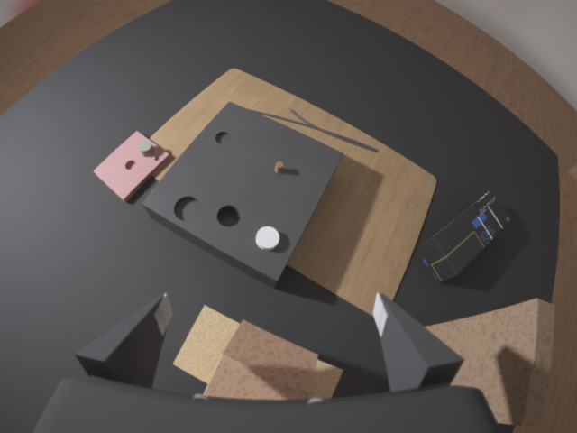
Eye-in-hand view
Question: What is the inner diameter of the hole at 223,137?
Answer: 2.1 cm

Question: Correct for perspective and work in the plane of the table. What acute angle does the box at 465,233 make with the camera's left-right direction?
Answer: 31 deg

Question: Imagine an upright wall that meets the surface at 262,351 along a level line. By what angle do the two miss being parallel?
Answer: 37 deg

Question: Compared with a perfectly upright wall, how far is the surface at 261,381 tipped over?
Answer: 53 deg

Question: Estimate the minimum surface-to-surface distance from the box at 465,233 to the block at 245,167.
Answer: 15.1 cm

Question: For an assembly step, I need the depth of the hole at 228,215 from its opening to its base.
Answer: 1.6 cm

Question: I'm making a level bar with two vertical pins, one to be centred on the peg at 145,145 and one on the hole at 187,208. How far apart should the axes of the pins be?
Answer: 13.2 cm

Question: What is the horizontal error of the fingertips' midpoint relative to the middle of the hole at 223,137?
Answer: 23.6 cm

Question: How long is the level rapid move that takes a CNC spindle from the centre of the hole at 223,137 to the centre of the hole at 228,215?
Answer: 11.2 cm

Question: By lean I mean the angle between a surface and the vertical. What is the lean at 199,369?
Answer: 90 deg

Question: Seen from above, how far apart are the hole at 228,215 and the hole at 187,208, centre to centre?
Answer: 4.9 cm

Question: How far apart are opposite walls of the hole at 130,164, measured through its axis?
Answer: 1.7 cm

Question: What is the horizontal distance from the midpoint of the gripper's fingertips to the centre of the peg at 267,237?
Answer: 9.3 cm

